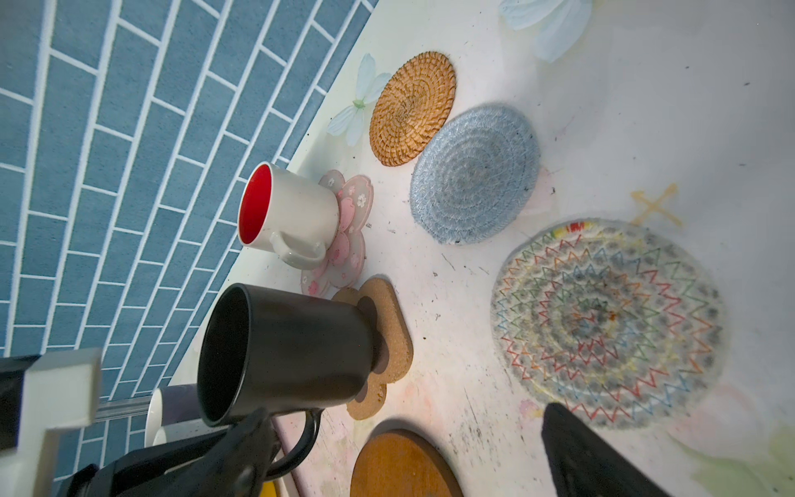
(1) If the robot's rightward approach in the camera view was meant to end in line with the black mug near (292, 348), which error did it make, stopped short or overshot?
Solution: Overshot.
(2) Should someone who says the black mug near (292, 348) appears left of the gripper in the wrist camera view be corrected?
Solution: No.
